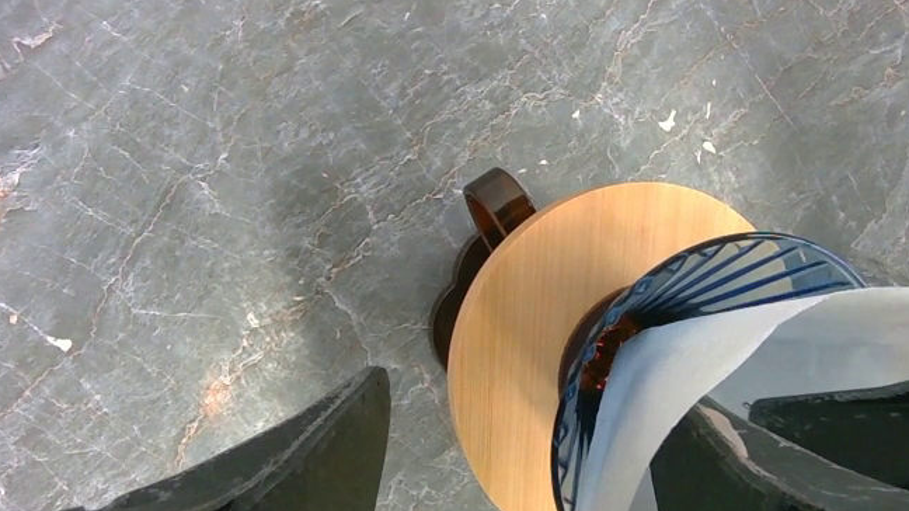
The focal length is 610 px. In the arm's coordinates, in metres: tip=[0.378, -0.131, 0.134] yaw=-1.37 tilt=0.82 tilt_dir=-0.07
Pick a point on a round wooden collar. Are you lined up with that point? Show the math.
Round wooden collar: at (609, 232)
Where the gripper would land, going straight down: (487, 358)
Error right in the image ~ 0.038 m
Error up in the image ~ 0.036 m
Image right, in the arm's axes = (cos(yaw), sin(yaw)) = (cos(-1.37), sin(-1.37)) = (0.199, -0.980)
Image up, in the arm's axes = (-sin(yaw), cos(yaw)) = (0.980, 0.199)
Move = error right * image right + error up * image up = 0.038 * (0.199, -0.980) + 0.036 * (0.980, 0.199) = (0.043, -0.030) m
New position = tip + move = (0.378, -0.131) + (0.043, -0.030) = (0.421, -0.161) m
Distance to move = sqrt(0.043**2 + (-0.030)**2) = 0.052 m
Lined up (within 0.02 m)? 0.052 >= 0.02, so no
